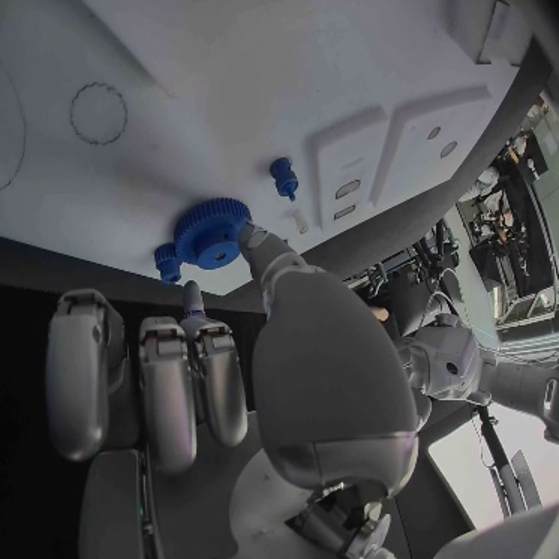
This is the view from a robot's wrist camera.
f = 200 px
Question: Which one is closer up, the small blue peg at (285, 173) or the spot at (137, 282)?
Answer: small blue peg at (285, 173)

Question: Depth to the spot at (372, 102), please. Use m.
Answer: 0.094

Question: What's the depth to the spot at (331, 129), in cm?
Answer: 10.3

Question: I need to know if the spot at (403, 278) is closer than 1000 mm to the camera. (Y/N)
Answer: N.

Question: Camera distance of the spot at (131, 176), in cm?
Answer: 7.2

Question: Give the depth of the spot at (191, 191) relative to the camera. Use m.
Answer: 0.101

